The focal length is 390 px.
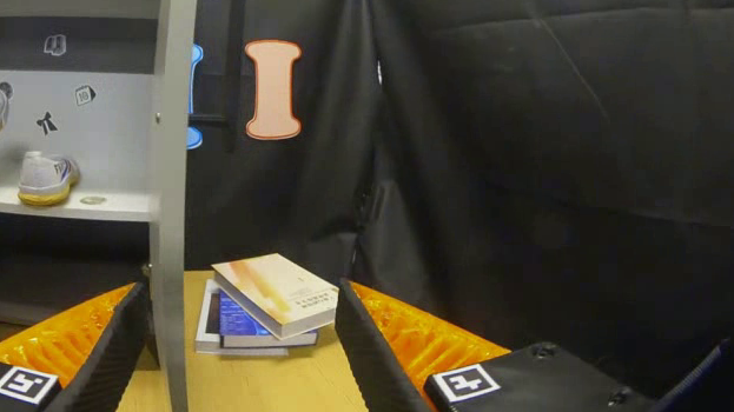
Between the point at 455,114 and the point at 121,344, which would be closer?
the point at 121,344

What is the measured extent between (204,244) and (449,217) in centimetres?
66.8

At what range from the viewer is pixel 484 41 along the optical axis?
72.1 centimetres

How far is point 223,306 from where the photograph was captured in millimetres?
699

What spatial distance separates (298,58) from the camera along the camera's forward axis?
97.7 centimetres

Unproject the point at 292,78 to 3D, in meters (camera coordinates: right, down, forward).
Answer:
(-0.198, -0.405, 0.987)

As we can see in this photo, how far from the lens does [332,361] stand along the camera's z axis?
69.3 centimetres

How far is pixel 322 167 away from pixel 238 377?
72.4 cm

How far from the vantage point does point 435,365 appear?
4.13 inches

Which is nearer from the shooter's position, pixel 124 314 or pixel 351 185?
pixel 124 314

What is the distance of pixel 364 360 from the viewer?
0.404 feet

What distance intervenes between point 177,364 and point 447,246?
0.813m

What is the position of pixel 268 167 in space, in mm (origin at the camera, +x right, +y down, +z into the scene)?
(-278, -121, 1032)

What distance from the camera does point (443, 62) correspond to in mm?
839

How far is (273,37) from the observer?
0.917 meters

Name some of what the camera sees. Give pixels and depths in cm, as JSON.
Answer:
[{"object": "shelf", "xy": [5, 192], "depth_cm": 34.0}]

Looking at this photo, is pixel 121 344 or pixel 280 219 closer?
pixel 121 344

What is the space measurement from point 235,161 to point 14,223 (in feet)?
1.967
